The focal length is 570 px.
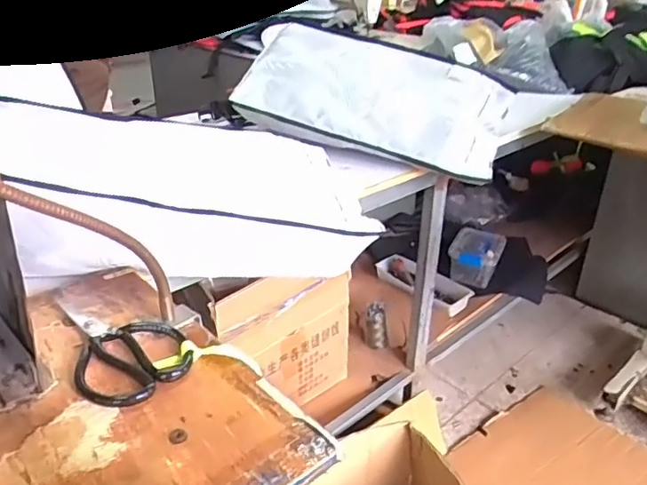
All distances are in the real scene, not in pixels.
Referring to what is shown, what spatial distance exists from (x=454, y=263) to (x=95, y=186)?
3.979ft

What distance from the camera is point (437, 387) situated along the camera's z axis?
5.220 ft

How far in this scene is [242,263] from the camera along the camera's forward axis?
79.1cm

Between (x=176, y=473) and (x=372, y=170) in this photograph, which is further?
(x=372, y=170)

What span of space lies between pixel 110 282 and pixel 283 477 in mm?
360

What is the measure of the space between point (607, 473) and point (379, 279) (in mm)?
777

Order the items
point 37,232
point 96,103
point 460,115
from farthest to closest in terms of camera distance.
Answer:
point 96,103 → point 460,115 → point 37,232

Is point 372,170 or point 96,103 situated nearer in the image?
point 372,170

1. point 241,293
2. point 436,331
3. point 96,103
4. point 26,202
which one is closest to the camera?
point 26,202

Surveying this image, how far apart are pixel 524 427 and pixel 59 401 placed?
1255 millimetres

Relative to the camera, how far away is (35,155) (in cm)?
75.6

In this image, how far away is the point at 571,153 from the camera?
2.522 metres

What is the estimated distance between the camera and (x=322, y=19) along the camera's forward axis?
2.661 meters

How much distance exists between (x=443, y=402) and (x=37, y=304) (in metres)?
1.207

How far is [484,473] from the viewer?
1411mm

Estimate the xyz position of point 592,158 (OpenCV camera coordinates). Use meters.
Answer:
(1.128, -0.352, 2.386)

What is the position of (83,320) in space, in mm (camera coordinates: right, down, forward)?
(-246, 79, 581)

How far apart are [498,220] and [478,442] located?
967 mm

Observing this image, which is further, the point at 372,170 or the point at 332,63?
the point at 332,63

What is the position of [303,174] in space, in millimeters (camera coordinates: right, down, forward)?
(-31, -105, 880)

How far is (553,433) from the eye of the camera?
56.10 inches

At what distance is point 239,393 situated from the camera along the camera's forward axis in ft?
1.674

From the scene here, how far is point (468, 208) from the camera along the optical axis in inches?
86.60
